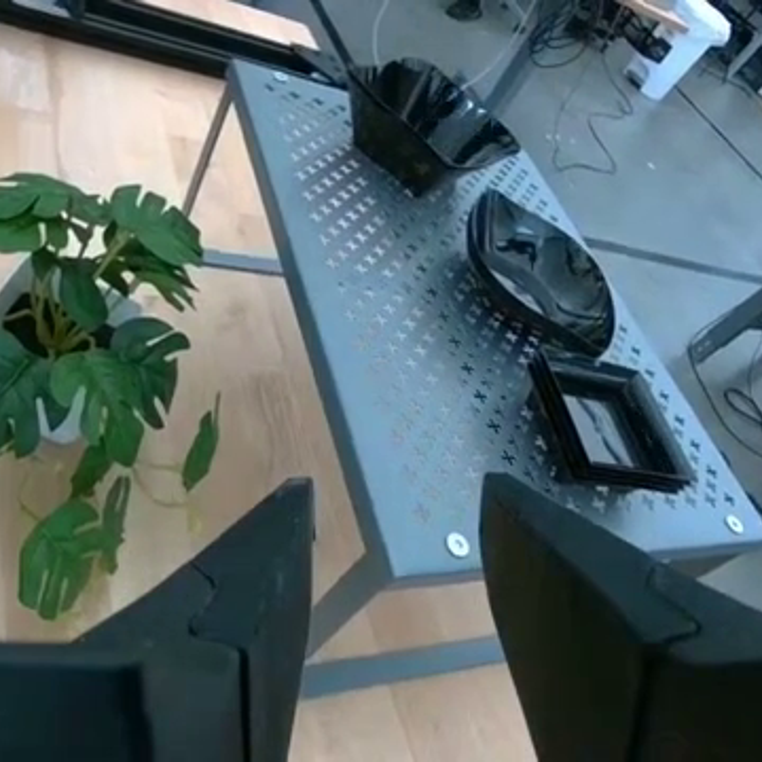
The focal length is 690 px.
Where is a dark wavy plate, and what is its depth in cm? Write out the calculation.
Pixel: (536, 267)
Edge pixels: (469, 222), (613, 330)
Size in pixels = sqrt((613 - 469)**2 + (330 - 222)**2) = 180 px
Actual size ~ 9.0 cm
Depth = focal length * actual size / size in pixels = 690 * 9.0 / 180 = 34.5 cm
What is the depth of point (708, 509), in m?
0.329
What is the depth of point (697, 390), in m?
2.466
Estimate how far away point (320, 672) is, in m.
0.362
